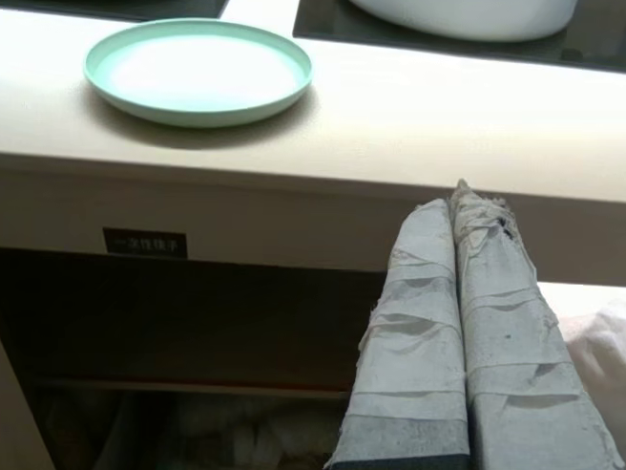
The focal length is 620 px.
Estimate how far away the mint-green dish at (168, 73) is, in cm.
53.2
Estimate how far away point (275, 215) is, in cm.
50.5
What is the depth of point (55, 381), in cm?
78.5
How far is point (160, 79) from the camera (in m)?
0.562
